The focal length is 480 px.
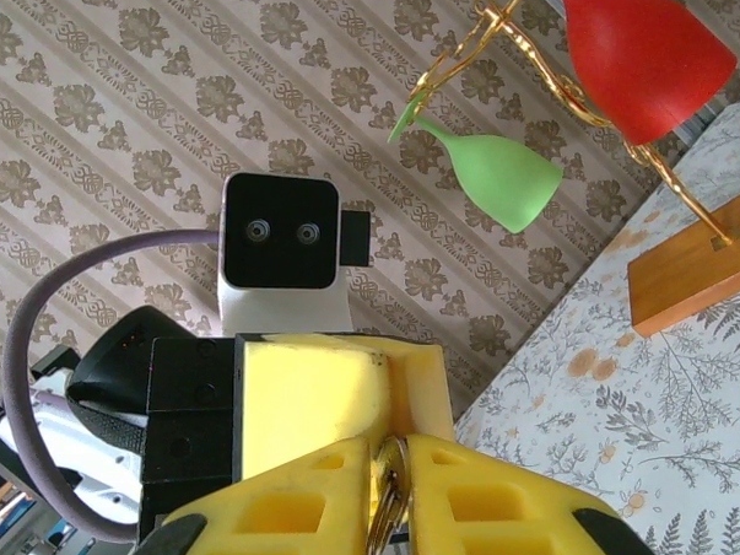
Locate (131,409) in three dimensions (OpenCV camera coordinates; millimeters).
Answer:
(-106, 59, 215)

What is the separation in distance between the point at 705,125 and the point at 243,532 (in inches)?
34.66

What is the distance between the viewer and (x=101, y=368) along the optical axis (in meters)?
0.213

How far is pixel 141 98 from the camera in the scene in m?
0.698

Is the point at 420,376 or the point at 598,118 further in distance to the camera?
the point at 598,118

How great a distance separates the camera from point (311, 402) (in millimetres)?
98

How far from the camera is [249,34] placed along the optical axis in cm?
70.0

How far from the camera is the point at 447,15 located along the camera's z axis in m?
0.713

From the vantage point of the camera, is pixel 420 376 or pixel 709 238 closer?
pixel 420 376

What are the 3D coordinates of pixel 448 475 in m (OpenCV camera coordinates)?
(0.012, 0.030, 0.072)

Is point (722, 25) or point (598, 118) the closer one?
point (598, 118)

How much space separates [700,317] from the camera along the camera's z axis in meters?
0.433

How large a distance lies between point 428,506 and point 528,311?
0.737 metres

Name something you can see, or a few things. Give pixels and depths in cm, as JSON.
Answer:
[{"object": "padlock", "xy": [384, 511], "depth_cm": 8.5}]

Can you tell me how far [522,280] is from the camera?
29.74 inches

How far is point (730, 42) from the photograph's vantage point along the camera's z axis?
0.611 metres

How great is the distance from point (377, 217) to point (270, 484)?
672 mm

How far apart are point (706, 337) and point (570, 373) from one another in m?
0.157
